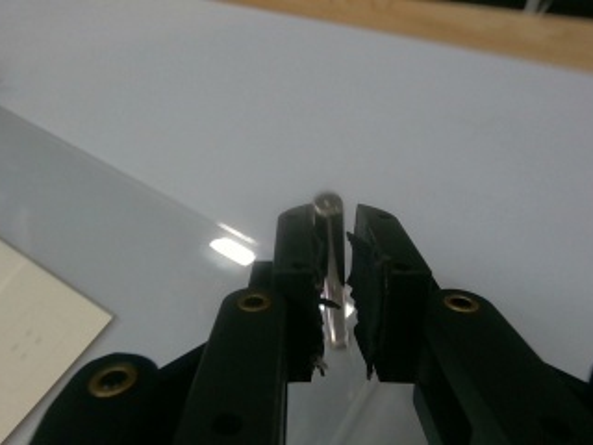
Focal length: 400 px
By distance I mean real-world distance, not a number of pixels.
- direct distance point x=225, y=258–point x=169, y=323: 0.03 m
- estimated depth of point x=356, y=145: 0.19 m
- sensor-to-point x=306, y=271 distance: 0.08 m
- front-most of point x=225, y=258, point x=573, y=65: Point x=225, y=258
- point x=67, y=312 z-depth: 0.15 m
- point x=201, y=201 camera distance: 0.18 m
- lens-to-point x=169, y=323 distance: 0.15 m
